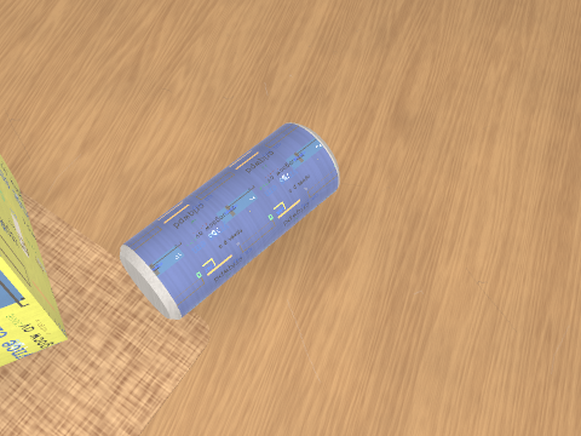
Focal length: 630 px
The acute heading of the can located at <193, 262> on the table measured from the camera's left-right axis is 44°.
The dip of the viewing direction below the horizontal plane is 62°.
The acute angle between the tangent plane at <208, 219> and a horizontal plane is 4°.
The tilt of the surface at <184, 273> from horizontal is 37°.
